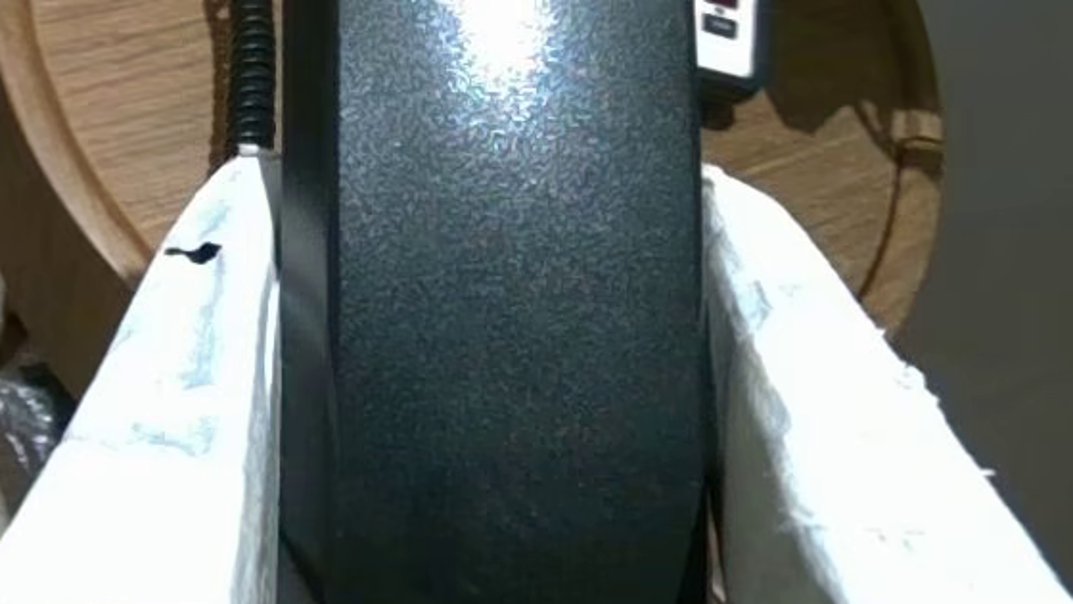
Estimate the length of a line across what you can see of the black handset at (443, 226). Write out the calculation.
Real span ≈ 3.2 cm
Endpoints: (284, 235), (699, 212)
Span in pixels = √((699 - 284)² + (235 - 212)²) = 416 px
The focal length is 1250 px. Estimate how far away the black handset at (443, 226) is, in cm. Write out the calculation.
Distance from the camera = focal length × real span / span in pixels = 1250 × 3.2 / 416 = 9.6 cm
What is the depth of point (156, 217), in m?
0.429
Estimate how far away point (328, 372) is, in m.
0.092
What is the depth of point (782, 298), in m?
0.092
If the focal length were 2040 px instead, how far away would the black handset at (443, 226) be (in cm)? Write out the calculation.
Distance from the camera = focal length × real span / span in pixels = 2040 × 3.2 / 416 = 15.7 cm
